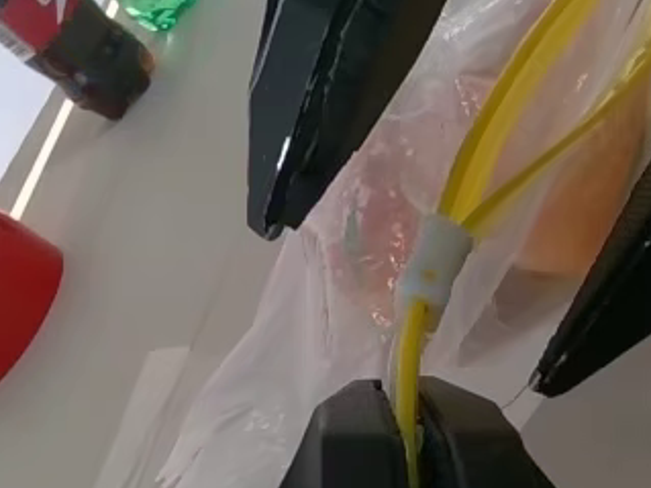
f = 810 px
In the real scene, point <286, 223> and point <435, 478> are separated by 3.7 cm, point to point.
The actual distance between point <374, 45> and point <566, 368> is close to 4.3 cm.
From the lens, point <374, 45> is about 8.7 cm away.
The estimated depth of point <435, 478> from the camera is 7.3 cm.
